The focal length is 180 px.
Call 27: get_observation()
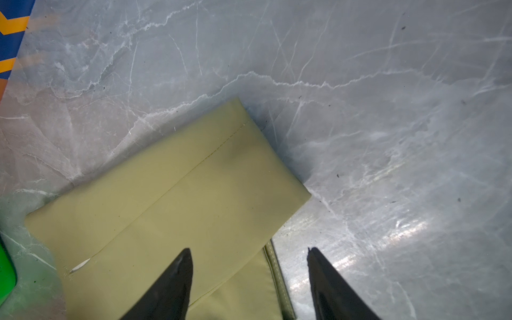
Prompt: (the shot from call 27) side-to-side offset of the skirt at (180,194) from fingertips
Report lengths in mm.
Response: Left by 76 mm

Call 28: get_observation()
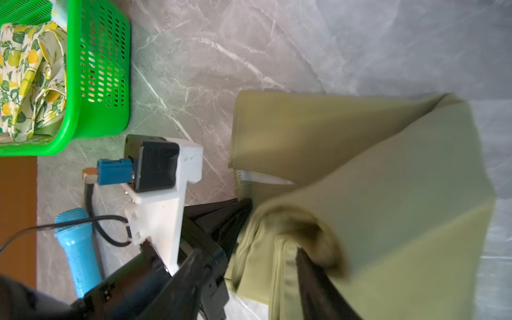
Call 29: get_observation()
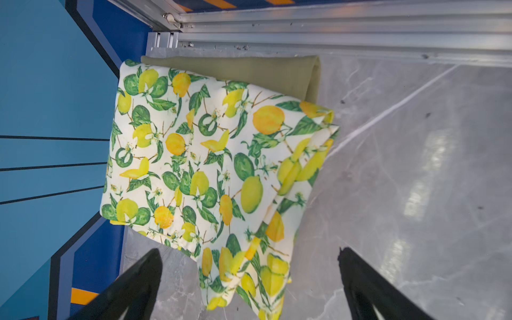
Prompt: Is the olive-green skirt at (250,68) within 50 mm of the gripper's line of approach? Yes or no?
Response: No

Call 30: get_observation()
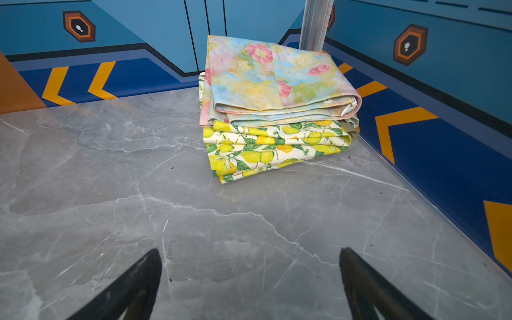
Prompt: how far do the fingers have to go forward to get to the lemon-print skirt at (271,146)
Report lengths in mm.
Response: 139 mm

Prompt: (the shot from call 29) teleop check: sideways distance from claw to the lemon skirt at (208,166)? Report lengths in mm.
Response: Left by 41 mm

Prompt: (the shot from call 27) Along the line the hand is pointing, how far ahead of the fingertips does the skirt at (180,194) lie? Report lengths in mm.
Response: 90 mm

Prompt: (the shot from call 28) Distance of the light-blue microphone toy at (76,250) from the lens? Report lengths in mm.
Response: 304 mm

